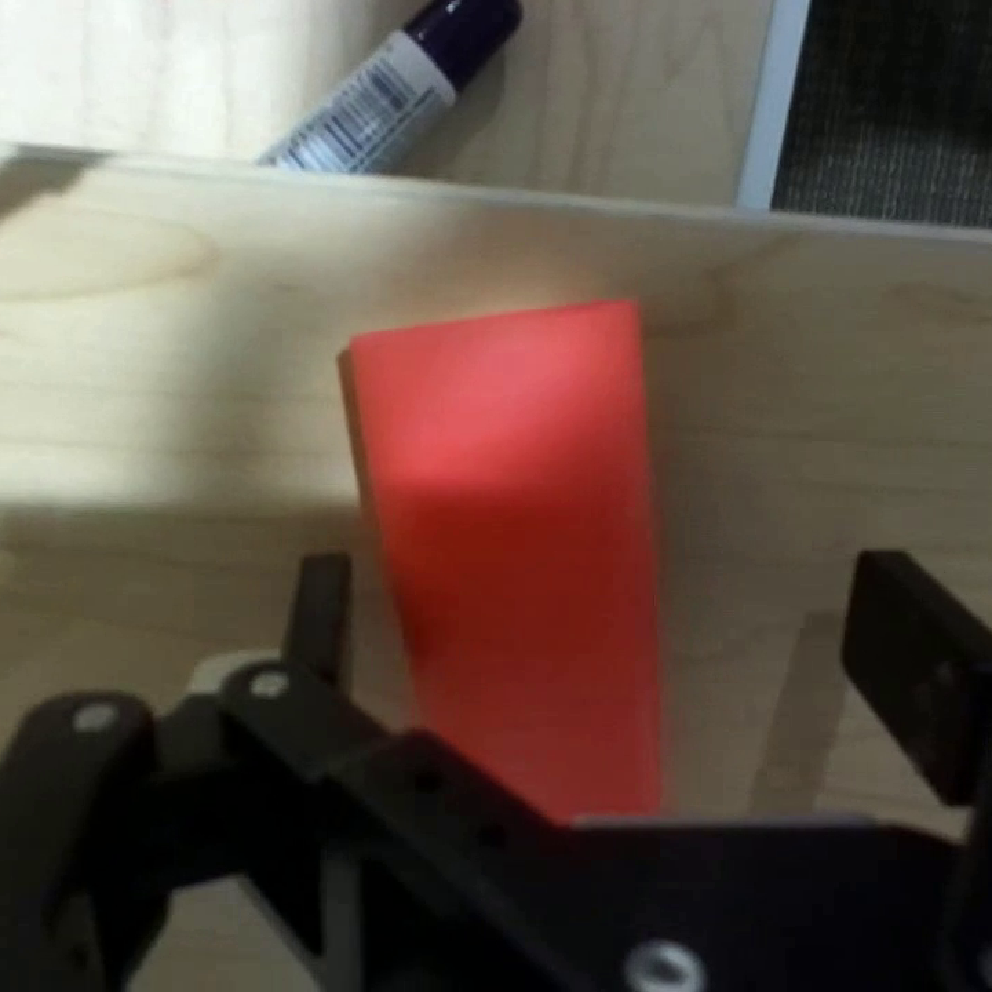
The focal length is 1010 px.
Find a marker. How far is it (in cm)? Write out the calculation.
Pixel: (398, 91)
Edge pixels: (368, 59), (431, 126)
Size in the image = sqrt((431 - 368)^2 + (126 - 59)^2) = 92 px
True size: about 1.8 cm
Depth = focal length * true size / size in the image = 1010 * 1.8 / 92 = 19.8 cm
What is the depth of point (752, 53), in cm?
22.4
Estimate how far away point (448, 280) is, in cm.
16.0
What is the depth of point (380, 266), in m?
0.159
